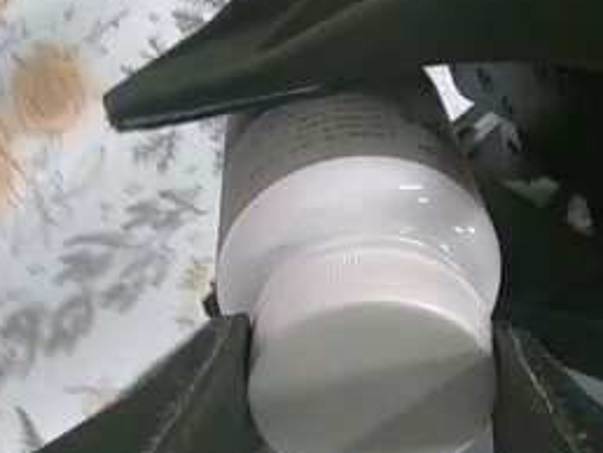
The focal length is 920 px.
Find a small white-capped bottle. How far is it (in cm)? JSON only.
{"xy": [361, 262], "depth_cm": 13.6}
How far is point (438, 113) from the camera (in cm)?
17.7
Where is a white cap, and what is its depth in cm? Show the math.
Position in the image: (370, 365)
Edges: (251, 360), (491, 360)
Size in pixels = 491 - 251 = 240 px
Real size ≈ 3.6 cm
Depth = focal length × real size / size in pixels = 920 × 3.6 / 240 = 13.8 cm
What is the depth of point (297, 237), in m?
0.145
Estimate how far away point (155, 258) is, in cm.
35.3
